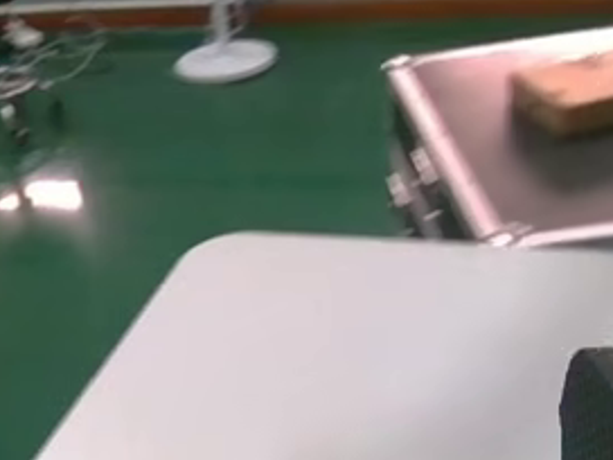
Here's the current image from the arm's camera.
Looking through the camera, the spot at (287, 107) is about 3.1 m away.
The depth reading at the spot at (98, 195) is 2.6 m.
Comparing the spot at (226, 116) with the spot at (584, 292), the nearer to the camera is the spot at (584, 292).
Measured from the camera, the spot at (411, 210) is 1.8 m away.
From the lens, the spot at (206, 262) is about 0.8 m away.
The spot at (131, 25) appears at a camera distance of 3.8 m.
